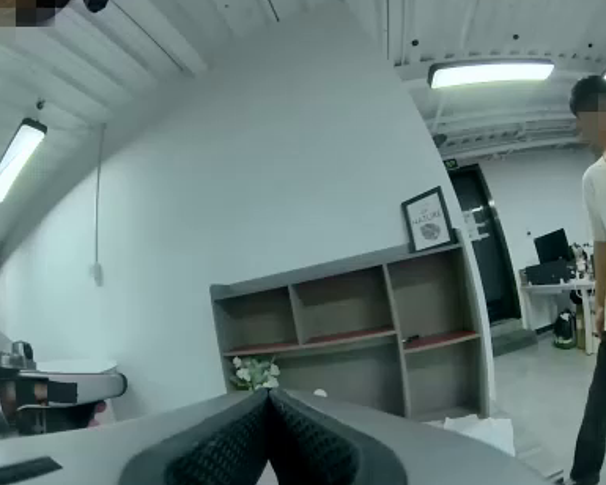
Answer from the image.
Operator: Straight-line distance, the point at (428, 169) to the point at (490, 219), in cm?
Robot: ~318.6 cm
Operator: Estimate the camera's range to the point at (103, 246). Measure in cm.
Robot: It's 123.0 cm away.
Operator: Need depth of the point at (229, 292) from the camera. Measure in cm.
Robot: It's about 89.7 cm away.
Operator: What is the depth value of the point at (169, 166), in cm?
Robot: Close to 119.4 cm.
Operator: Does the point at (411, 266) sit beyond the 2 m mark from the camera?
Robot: no
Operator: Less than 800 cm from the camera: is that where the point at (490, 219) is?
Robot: yes
